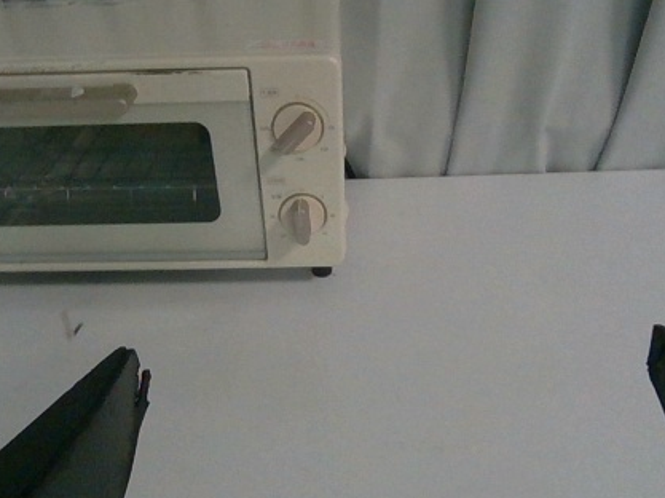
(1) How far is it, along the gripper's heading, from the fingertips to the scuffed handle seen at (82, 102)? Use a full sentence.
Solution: Projected onto the approach axis, the distance from the fingertips to the scuffed handle seen at (82, 102) comes to 0.314 meters.
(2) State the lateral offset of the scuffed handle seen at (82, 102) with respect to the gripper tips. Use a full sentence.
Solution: To line the gripper up with the scuffed handle seen at (82, 102), it needs to move 0.162 meters left.
